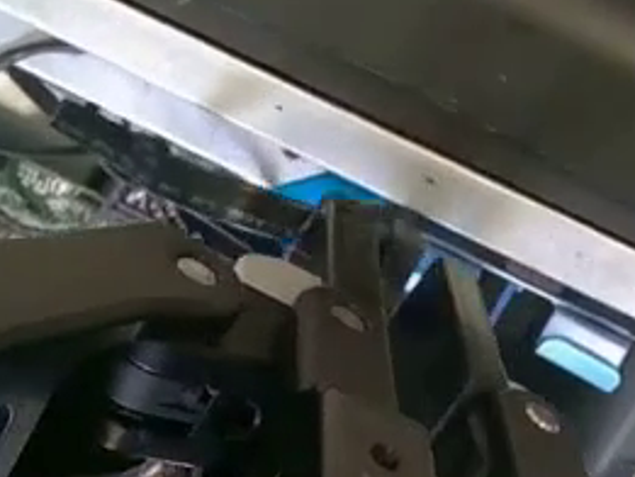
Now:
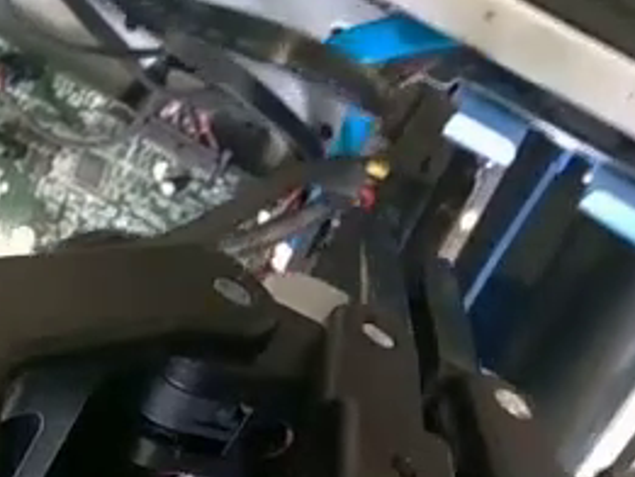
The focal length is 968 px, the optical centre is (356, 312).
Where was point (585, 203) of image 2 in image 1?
[540, 348]
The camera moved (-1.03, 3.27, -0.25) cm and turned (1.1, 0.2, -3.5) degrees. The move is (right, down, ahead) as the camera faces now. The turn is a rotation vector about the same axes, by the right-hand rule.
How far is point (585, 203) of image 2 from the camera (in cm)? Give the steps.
In image 1: (540, 348)
Lens distortion: small
Corrected for the turn = (540, 348) rotated by (-1.1, -0.2, 3.5) degrees = (534, 378)
Disparity in y = 378 − 203 = 175 px
Pixels from centre = 378 − 312 = 66 px
Depth = (focal length × move down − pixels from centre × move ahead) / disparity = (968 × 3.27 − 66 × (-0.25)) / 175 = (3165.36 − (-16.5)) / 175 = 3181.86 / 175 = 18.2 cm
